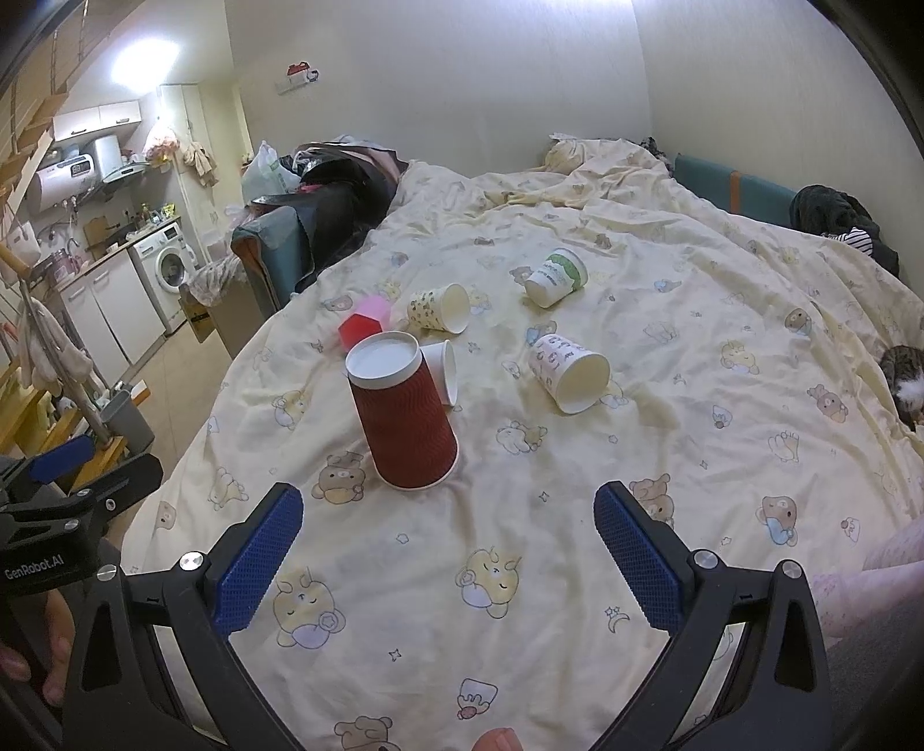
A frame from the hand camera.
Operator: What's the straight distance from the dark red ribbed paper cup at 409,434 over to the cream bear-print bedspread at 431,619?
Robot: 14 centimetres
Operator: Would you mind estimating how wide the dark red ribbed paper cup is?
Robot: 7 centimetres
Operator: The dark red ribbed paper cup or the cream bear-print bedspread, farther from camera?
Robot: the dark red ribbed paper cup
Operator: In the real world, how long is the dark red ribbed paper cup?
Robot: 14 centimetres
